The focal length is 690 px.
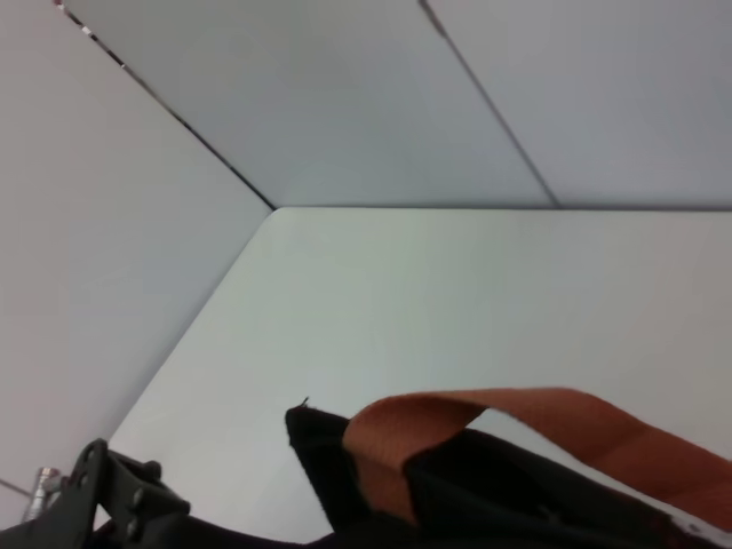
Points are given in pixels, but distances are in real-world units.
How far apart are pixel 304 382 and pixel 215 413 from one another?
11.0 cm

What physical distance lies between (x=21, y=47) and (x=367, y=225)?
369 mm

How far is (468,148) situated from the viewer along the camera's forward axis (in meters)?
0.518

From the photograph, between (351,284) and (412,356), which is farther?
(351,284)

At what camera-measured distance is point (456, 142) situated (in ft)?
1.706

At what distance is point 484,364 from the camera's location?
0.485 metres

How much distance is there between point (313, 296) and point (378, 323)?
108 mm

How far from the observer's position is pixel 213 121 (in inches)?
27.84

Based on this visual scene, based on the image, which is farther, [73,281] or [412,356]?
[73,281]

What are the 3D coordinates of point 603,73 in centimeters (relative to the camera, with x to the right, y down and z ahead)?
(12.8, -11.3, 39.0)

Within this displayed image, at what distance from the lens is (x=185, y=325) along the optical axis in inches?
31.88

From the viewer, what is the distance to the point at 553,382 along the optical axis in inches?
17.36

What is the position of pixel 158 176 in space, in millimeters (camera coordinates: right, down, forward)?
(-237, -109, 765)

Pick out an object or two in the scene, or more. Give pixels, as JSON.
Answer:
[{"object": "handle", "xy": [561, 414]}]

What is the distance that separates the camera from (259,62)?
1.854ft

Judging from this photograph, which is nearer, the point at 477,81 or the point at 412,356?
the point at 477,81

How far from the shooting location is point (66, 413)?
2.417 ft

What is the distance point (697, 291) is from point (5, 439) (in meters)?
0.648
